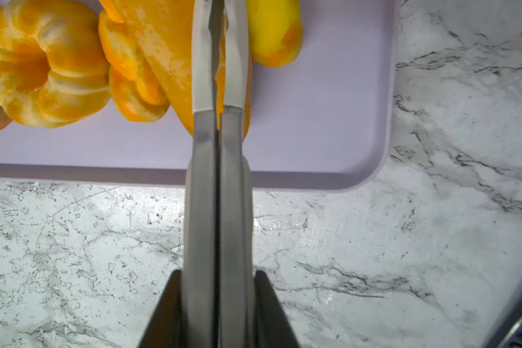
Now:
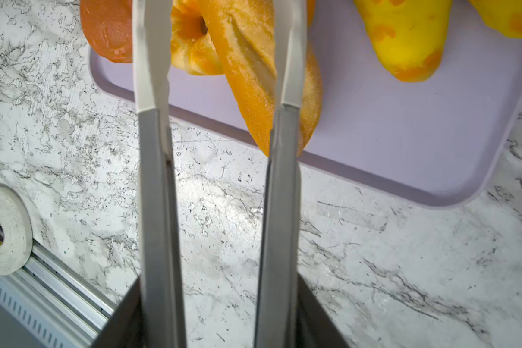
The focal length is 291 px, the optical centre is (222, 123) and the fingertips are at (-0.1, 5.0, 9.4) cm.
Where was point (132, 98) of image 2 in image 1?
[6, 171]
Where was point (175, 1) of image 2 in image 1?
out of view
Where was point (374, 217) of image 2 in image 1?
[293, 216]
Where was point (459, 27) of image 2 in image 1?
out of view
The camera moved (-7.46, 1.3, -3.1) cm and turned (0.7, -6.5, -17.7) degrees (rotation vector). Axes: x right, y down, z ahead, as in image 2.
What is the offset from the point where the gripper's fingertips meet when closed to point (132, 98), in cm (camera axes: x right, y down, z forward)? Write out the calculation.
In image 1: (6, 171)
Lens distortion: small
Without the rotation = (6, 171) rotated by (-0.7, 6.5, 17.7) degrees = (48, 113)
Disparity in x = 48 - 132 = -84 px
Pixels from centre = 48 - 222 = -174 px
Depth = (focal length · move right - pixels from centre · move ahead) / disparity = (291 · (-7.46) - (-174) · (-3.1)) / (-84) = (-2170.86 - 539.4) / (-84) = -2710.26 / (-84) = 32.3 cm
Right of the camera = (x - centre x) · depth / focal length = (132 - 222) · 32.3 / 291 = -10.0 cm
Down from the camera = (y - centre y) · depth / focal length = (98 - 123) · 32.3 / 291 = -2.8 cm
From the fingertips = (right, down, depth) - fingertips = (-10.0, -2.8, 32.3) - (-0.1, 5.0, 9.4) = (-9.9, -7.8, 22.9) cm
Would closing now pinch that exact spot? no
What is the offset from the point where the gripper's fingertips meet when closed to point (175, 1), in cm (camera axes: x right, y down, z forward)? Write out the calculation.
In image 1: out of view, so can't triangulate
Estimated depth ≈ 24.5 cm
Right of the camera ≈ -3.9 cm
Down from the camera ≈ -9.7 cm
From the fingertips = (right, down, depth) - fingertips = (-3.9, -9.7, 24.5) - (-0.1, 5.0, 9.4) = (-3.8, -14.7, 15.1) cm
Would closing now pinch that exact spot? no
